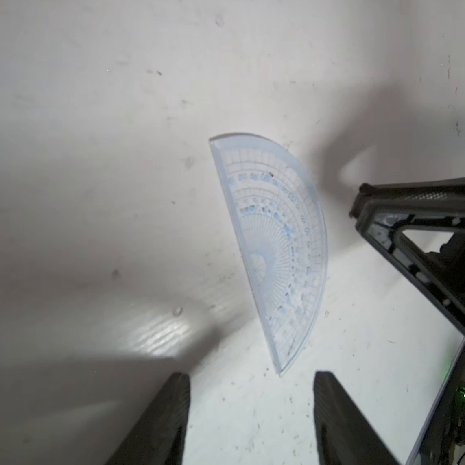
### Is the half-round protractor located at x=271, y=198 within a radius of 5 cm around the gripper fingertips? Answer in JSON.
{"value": false}

